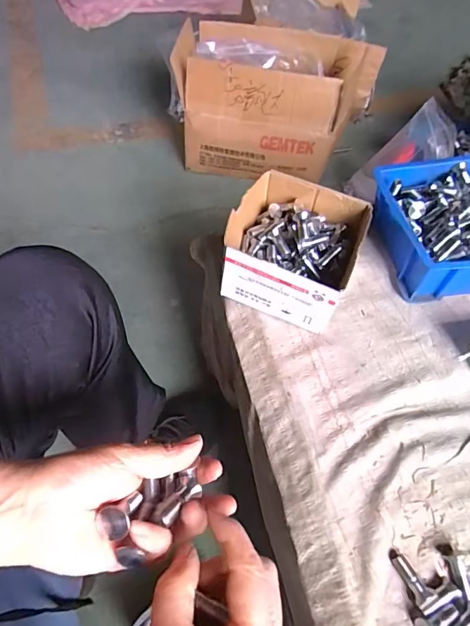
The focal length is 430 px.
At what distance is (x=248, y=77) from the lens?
92.8cm

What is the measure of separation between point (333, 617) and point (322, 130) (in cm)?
94.1

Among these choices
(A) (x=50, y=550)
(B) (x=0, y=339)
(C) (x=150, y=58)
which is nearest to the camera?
(A) (x=50, y=550)

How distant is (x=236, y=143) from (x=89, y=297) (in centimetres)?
77.0

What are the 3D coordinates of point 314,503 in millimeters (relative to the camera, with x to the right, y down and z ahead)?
(71, 171, 387)

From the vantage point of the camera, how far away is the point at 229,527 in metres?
0.24

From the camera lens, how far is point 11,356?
349mm

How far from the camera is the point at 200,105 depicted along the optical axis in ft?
3.20

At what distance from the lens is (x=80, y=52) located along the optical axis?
1.45 metres

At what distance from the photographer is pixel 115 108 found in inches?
54.61

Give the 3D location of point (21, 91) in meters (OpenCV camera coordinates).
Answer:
(-0.670, -0.694, 1.351)

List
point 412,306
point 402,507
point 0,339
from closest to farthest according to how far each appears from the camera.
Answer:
point 0,339 < point 402,507 < point 412,306

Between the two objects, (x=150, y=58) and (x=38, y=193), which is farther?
(x=150, y=58)

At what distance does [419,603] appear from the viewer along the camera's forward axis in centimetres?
34.7

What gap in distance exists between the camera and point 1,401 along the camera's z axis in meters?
0.35

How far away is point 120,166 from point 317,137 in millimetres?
498

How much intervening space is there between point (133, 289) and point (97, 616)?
0.55m

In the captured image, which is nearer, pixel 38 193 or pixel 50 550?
pixel 50 550

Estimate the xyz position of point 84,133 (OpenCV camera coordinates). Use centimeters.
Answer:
(-42.6, -50.8, 121.6)

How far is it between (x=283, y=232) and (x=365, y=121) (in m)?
1.08

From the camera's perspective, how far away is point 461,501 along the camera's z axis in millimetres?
402

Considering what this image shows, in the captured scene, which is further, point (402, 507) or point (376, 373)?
point (376, 373)

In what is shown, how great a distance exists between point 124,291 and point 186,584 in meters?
0.70
